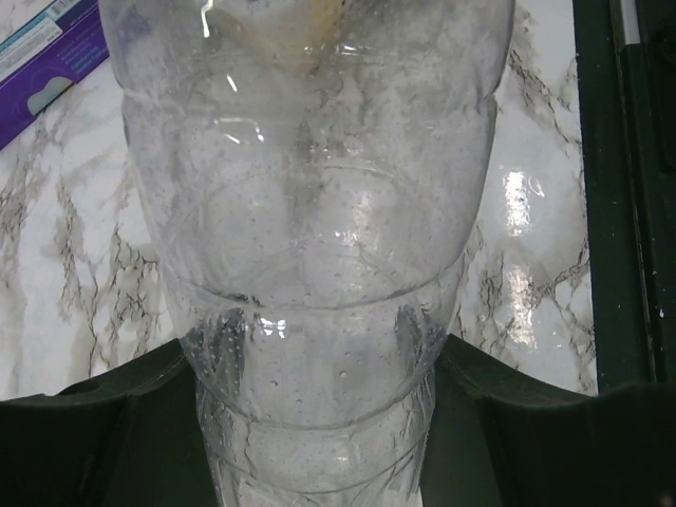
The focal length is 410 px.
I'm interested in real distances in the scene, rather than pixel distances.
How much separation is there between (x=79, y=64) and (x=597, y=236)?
1.525 feet

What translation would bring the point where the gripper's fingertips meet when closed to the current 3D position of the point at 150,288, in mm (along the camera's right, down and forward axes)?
(-139, 4, 166)

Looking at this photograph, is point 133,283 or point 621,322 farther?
point 133,283

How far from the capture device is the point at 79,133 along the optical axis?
37.6 cm

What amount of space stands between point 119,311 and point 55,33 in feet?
0.85

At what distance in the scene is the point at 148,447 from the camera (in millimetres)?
74

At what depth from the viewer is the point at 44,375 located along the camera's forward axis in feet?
1.01

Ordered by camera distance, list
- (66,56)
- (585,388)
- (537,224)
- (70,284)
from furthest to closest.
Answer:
(66,56), (70,284), (537,224), (585,388)

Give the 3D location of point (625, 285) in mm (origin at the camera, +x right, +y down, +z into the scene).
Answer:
(184, 18, 265)

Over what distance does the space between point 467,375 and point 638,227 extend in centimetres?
26.3

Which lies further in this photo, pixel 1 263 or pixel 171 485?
pixel 1 263

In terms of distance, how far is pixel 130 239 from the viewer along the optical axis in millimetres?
332

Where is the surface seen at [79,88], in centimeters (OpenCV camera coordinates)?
(-25.1, -16.4, 39.4)

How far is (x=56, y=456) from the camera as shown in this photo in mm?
54

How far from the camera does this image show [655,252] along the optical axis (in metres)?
0.27

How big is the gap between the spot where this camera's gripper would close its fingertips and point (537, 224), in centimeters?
19.8

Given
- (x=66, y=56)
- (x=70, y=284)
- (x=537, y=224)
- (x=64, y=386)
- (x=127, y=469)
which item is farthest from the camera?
(x=66, y=56)

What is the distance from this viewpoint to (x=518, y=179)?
294 millimetres

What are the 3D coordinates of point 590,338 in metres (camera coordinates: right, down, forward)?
(0.155, 0.050, 0.255)

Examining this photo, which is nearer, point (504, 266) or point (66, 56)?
point (504, 266)

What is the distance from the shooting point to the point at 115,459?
6.2 cm

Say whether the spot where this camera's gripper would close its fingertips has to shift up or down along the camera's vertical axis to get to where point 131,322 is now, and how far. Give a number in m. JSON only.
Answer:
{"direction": "down", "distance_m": 0.029}

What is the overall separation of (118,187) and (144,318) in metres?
0.12

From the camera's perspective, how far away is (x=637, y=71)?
0.30m

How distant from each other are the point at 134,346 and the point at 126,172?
0.15 metres

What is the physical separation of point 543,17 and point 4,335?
501 mm

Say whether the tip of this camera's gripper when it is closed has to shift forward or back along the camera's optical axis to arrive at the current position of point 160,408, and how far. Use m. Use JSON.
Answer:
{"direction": "back", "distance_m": 0.070}
